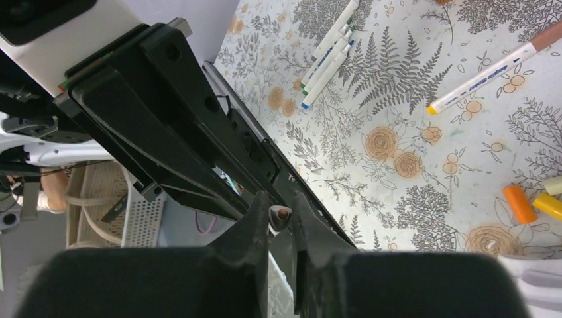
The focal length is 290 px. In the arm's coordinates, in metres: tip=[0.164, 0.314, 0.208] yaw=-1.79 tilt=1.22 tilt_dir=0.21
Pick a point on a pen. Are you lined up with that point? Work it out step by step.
Pen: pixel (336, 63)
Spot straight below the gripper: (437, 199)
Offset right in the picture ~ -0.111 m
Offset up in the picture ~ 0.181 m
Picture right, in the arm's axes = (cos(yaw), sin(yaw)) = (cos(-1.79), sin(-1.79)) = (-0.217, -0.976)
Picture up, in the arm's axes = (-sin(yaw), cos(yaw)) = (0.976, -0.217)
Move = offset right * picture right + offset up * picture up = -0.111 * (-0.217, -0.976) + 0.181 * (0.976, -0.217) = (0.201, 0.069) m
Target = tip + move = (0.164, 0.314) + (0.201, 0.069) = (0.365, 0.383) m
Length of the move = sqrt(0.201**2 + 0.069**2) = 0.213 m
Lined up (within 0.02 m)? 0.213 >= 0.02, so no
